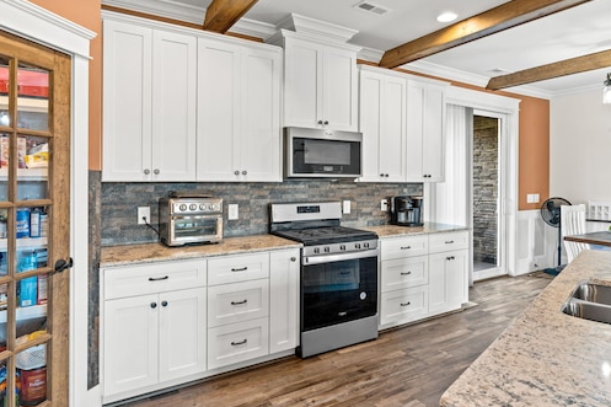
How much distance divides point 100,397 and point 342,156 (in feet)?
7.99

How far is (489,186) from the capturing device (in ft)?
18.5

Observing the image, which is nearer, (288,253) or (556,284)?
(556,284)

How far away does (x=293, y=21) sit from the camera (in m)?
3.27

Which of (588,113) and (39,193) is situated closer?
(39,193)

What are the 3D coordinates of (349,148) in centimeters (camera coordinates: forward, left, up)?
(367, -40, 50)

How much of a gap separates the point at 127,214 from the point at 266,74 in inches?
58.4

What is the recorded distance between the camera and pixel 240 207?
3.47 m

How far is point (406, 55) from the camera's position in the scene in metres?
3.96

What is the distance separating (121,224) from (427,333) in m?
2.67

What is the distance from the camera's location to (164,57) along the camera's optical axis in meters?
2.83

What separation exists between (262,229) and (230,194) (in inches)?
16.4

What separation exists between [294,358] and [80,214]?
1.81 metres

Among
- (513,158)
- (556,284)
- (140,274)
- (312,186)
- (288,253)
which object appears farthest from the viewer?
(513,158)

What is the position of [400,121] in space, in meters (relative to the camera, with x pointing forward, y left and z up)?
(4.05, -0.95, 0.83)

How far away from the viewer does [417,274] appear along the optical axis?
151 inches

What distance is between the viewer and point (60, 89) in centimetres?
215

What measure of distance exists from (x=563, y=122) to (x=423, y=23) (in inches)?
144

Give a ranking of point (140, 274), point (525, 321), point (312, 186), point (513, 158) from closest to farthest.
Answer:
point (525, 321) < point (140, 274) < point (312, 186) < point (513, 158)

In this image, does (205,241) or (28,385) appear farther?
(205,241)

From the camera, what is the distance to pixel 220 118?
10.1 feet

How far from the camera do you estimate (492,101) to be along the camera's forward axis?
5.22 metres

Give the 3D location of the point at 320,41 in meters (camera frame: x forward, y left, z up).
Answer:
(3.45, -0.13, 1.39)
